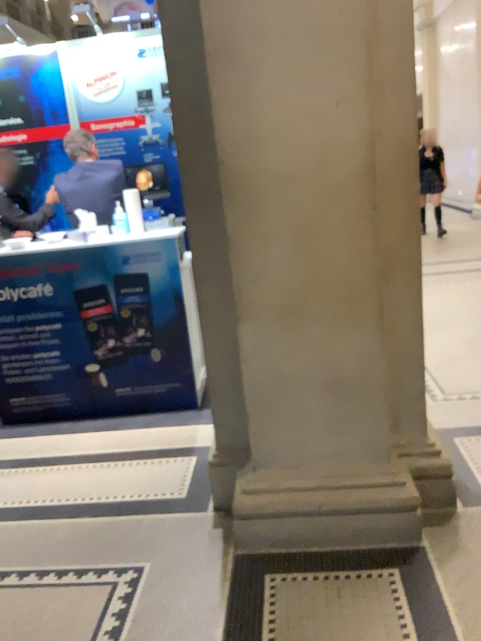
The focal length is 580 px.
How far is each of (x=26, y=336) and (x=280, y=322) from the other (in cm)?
205

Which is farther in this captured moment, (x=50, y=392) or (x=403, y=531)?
(x=50, y=392)

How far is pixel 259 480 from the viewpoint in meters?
2.29

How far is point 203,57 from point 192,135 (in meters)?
0.27

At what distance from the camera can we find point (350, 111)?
1.92 meters

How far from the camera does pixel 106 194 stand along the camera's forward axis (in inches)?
145

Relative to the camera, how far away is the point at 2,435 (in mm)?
3563

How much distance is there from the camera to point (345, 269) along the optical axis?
2.06m

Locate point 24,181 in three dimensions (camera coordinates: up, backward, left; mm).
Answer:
(979, -4023, 1519)

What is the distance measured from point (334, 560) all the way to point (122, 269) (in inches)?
80.5

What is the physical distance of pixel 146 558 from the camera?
2.30 m

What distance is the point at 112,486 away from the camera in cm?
288

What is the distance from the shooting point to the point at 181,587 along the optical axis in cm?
212

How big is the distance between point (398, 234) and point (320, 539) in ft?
4.00

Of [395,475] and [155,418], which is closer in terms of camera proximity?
[395,475]

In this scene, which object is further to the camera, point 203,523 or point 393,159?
point 203,523

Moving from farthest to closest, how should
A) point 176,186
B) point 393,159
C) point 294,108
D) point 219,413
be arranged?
1. point 219,413
2. point 176,186
3. point 393,159
4. point 294,108

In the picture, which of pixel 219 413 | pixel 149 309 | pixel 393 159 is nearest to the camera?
pixel 393 159

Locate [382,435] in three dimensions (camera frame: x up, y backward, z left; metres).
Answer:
(-0.44, -2.23, -0.55)

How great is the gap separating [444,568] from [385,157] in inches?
59.3

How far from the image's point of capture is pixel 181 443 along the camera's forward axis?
10.6 ft

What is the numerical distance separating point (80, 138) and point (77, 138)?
17 millimetres

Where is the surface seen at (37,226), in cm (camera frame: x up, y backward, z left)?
(59, -360, 127)
